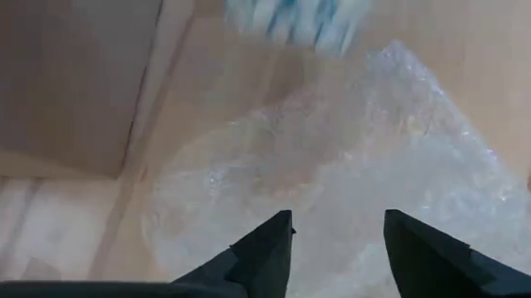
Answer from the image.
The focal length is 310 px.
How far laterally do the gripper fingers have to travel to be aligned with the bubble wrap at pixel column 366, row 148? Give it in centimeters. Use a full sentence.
Laterally, the bubble wrap at pixel column 366, row 148 lies away from the gripper tips by 3.0 cm right.
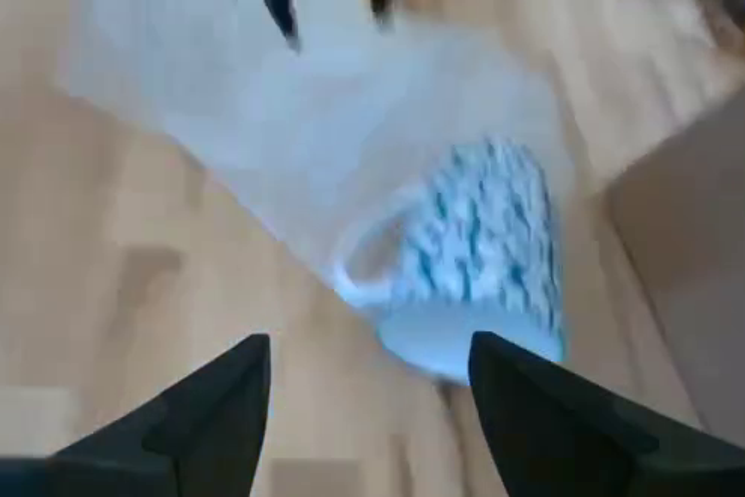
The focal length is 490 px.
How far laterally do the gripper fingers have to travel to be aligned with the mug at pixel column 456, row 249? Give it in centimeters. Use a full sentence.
Laterally, the mug at pixel column 456, row 249 lies away from the gripper tips by 4.2 cm right.
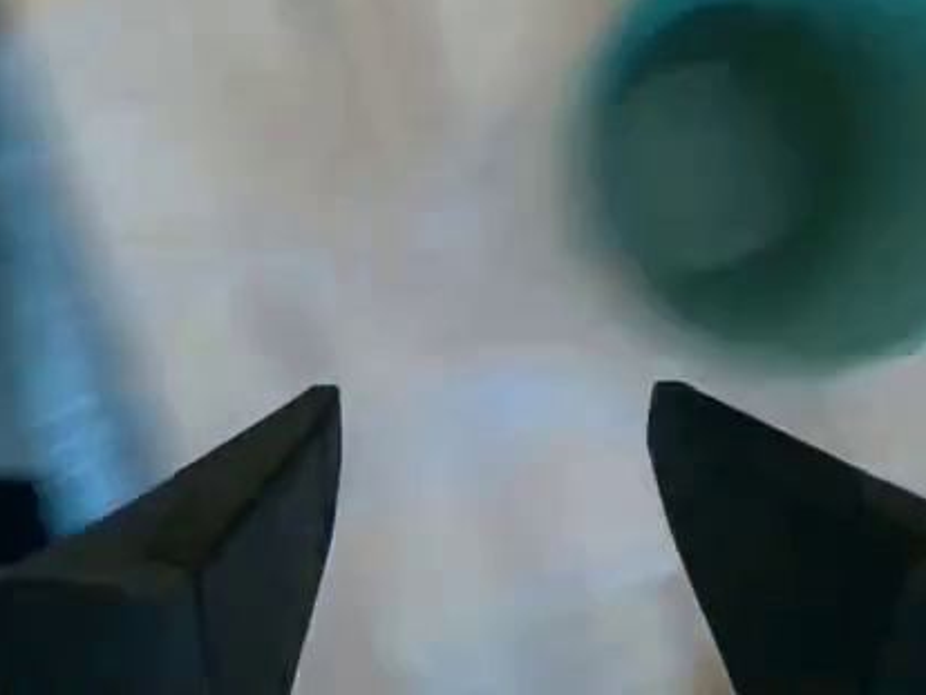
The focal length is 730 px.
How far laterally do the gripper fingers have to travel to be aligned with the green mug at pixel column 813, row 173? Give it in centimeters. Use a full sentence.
Laterally, the green mug at pixel column 813, row 173 lies away from the gripper tips by 10.3 cm right.
